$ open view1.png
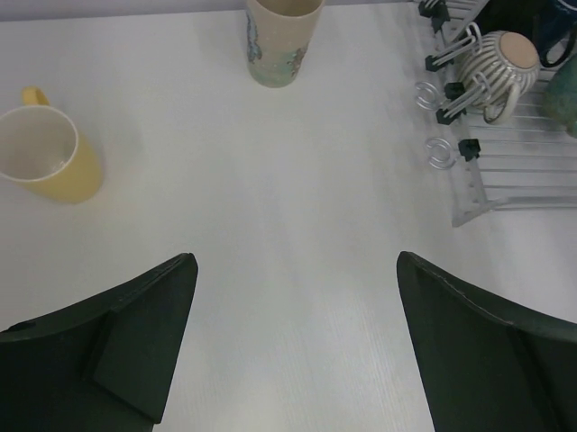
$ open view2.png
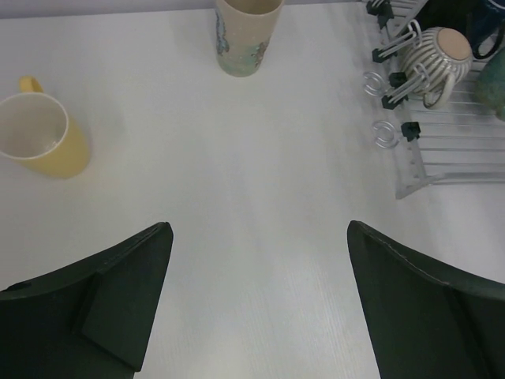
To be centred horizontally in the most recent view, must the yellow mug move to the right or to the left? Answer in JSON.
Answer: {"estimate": "right"}
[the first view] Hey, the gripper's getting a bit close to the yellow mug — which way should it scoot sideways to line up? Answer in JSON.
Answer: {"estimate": "left"}
